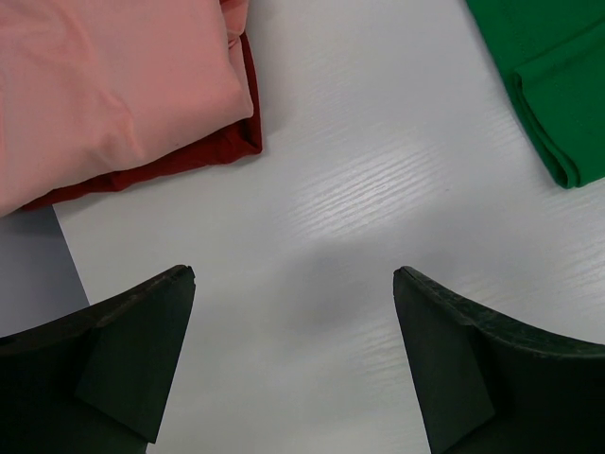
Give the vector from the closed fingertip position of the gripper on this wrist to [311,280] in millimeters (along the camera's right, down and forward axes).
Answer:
(10, 15, 92)

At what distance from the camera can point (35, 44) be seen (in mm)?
232

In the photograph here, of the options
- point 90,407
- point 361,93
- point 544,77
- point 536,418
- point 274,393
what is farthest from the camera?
point 274,393

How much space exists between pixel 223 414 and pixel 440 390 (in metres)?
0.21

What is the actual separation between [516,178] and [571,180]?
0.03m

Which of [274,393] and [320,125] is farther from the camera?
[274,393]

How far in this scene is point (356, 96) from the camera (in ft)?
0.74

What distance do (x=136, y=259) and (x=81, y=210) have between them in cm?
6.4

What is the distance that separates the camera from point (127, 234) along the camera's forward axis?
0.926ft

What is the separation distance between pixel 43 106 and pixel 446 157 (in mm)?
248

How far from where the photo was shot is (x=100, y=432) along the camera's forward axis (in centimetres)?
8.5

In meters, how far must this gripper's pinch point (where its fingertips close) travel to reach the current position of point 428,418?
0.07

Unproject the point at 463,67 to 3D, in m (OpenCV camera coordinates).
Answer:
(0.089, -0.093, 0.207)

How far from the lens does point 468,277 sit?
213 millimetres

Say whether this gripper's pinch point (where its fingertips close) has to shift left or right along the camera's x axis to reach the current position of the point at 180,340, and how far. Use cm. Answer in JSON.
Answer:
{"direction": "left", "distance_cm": 4.0}

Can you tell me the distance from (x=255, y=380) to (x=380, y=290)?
0.360 feet

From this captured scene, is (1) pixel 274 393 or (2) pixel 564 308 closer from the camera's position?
(2) pixel 564 308

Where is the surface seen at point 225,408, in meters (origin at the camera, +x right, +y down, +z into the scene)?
(-0.058, 0.127, 0.267)

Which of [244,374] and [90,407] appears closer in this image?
[90,407]

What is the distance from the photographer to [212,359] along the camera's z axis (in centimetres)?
26.7

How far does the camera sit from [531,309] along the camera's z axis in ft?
0.67

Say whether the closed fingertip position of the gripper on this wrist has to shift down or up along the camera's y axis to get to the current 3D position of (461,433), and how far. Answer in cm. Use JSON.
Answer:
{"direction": "down", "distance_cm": 3.0}

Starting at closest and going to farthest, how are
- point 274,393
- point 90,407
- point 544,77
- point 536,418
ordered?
point 536,418, point 90,407, point 544,77, point 274,393

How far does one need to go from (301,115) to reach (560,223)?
6.35 inches

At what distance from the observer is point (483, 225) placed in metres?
0.21

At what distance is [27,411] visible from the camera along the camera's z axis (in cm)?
6.3

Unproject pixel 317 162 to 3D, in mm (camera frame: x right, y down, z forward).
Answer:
(8, -45, 235)
